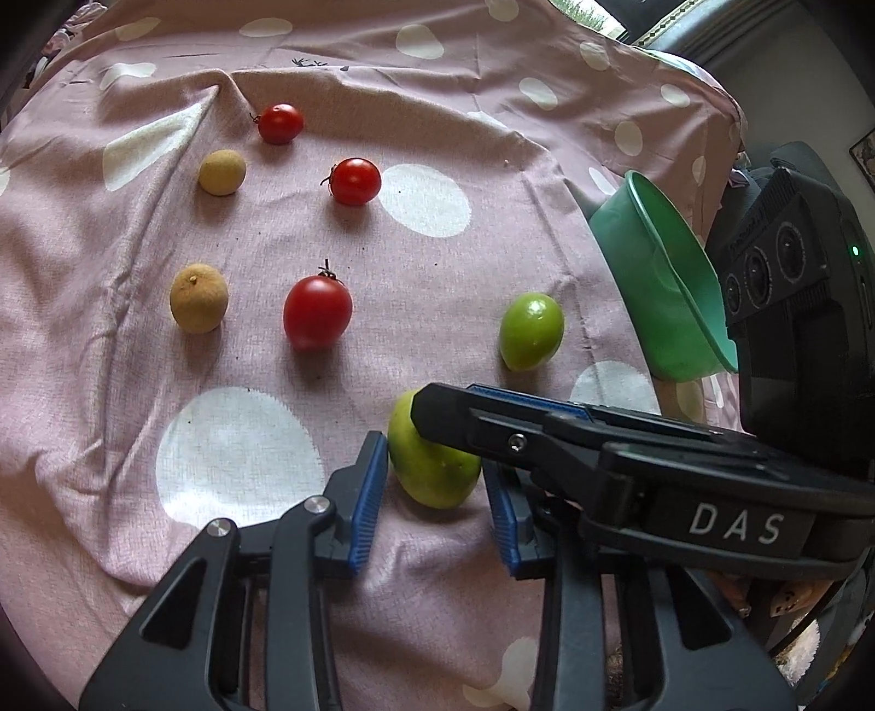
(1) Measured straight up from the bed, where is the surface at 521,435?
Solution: 0.068 metres.
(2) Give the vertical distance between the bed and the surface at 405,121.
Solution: 0.016 metres.
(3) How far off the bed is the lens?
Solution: 0.134 metres.
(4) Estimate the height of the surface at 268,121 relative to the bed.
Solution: 0.018 metres.
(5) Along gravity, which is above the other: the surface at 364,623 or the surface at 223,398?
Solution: The surface at 364,623.
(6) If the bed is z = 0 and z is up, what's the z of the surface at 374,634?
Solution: 0.037 metres.
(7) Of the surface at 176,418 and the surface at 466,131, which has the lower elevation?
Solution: The surface at 176,418.
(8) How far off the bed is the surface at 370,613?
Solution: 0.039 metres.
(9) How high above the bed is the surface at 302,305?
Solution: 0.021 metres.
